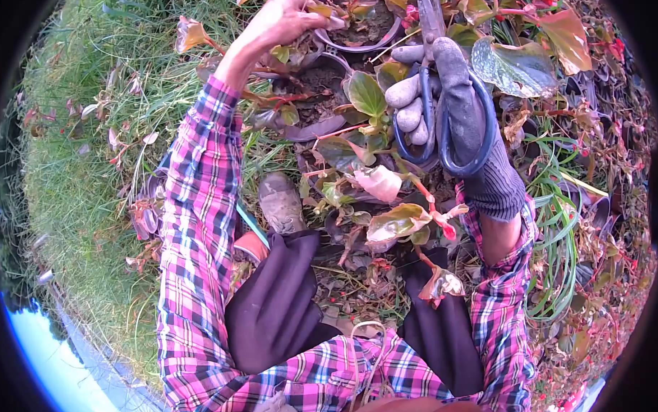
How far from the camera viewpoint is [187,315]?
0.144 m

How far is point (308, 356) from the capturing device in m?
0.173

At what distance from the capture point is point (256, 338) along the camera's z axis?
177mm

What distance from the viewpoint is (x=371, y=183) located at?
0.587 ft

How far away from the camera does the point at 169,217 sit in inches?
7.81

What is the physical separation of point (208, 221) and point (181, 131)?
101mm

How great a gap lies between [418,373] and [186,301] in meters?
0.221

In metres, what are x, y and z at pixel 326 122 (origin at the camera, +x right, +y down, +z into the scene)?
(-0.004, -0.128, 0.325)

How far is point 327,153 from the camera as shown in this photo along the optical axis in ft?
0.976

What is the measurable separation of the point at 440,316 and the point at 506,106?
1.059ft

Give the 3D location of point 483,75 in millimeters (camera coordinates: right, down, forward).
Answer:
(118, -98, 116)

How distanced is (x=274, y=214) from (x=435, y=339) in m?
0.382

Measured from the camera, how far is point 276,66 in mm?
223

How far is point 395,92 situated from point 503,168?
4.34 inches

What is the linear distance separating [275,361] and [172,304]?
0.109 meters

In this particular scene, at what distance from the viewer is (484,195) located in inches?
6.43

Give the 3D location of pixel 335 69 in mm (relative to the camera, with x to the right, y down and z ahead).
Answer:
(11, -225, 315)

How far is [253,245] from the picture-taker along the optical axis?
1.626ft
